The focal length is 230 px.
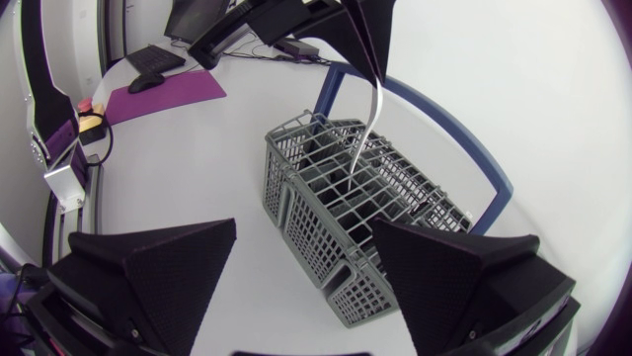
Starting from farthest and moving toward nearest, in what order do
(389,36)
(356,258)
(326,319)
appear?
(326,319), (356,258), (389,36)

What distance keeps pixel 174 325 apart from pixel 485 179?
74.4cm

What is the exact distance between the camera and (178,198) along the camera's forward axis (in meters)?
0.294

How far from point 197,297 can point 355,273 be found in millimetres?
142

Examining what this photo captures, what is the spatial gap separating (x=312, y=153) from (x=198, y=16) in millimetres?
876

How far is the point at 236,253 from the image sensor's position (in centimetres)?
25.5

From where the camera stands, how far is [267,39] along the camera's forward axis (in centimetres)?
10.3

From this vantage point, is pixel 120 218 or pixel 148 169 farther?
pixel 148 169

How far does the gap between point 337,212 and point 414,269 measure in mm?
129

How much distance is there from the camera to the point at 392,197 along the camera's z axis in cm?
20.8

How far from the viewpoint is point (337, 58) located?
0.942 m

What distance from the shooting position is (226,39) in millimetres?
108

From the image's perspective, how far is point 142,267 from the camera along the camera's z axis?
0.040 meters

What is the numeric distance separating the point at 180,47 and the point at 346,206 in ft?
3.783

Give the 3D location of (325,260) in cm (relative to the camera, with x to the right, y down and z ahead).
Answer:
(1.8, 9.3, 20.8)

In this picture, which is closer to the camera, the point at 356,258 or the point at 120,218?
the point at 356,258

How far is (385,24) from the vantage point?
10.2cm

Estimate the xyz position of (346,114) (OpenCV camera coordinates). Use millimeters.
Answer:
(107, -143, 597)

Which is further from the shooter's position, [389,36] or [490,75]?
[490,75]

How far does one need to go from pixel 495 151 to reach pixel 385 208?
596mm

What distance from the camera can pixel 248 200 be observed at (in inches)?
12.64

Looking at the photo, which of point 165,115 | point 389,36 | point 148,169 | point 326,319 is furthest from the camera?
point 165,115

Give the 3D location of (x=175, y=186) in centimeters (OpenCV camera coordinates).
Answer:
(-20.6, 3.1, 30.8)
